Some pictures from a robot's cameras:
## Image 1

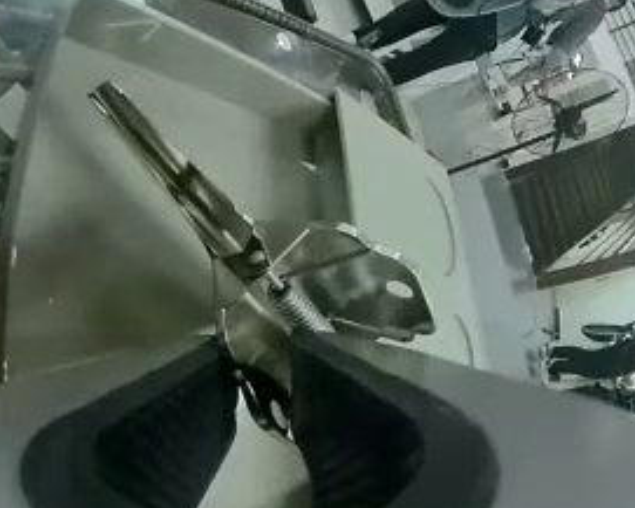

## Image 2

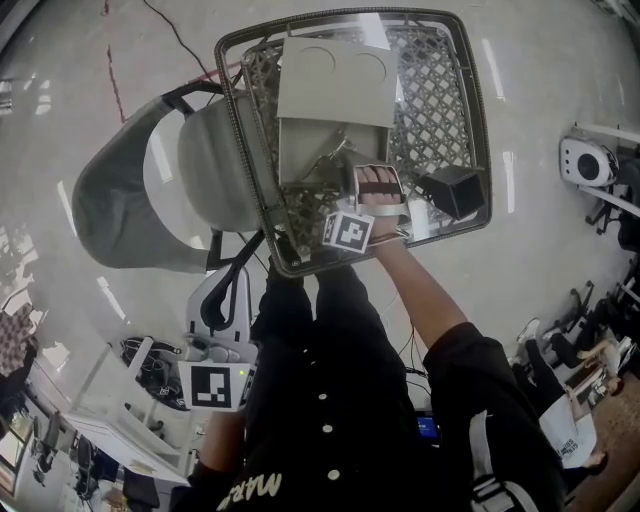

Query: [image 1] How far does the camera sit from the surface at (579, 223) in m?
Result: About 4.28 m from the camera.
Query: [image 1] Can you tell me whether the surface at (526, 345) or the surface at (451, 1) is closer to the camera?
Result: The surface at (451, 1).
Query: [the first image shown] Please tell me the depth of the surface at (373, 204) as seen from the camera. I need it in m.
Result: The surface at (373, 204) sits about 0.20 m away.
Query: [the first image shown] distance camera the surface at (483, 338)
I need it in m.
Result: Estimated at 2.86 m.
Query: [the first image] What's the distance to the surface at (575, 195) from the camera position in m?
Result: 4.20 m from the camera.
